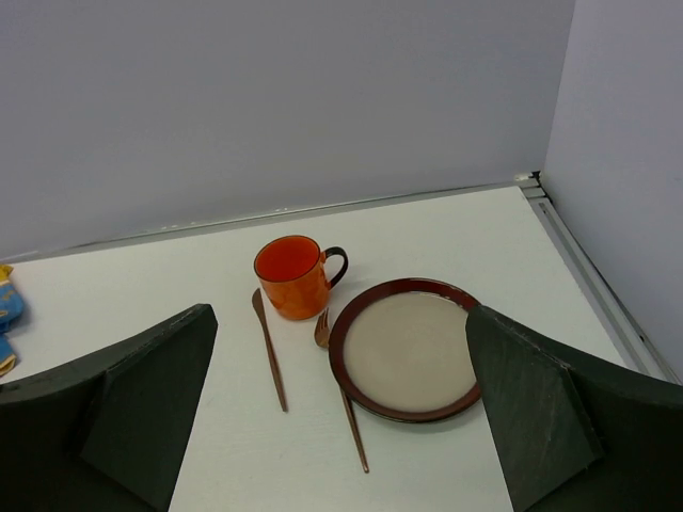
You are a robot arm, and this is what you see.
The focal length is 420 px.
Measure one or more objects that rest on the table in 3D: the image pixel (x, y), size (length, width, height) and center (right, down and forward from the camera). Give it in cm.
1. orange mug: [289, 270], [11.6, 8.5, 8.6], [-5.0, 3.0, 57.8] cm

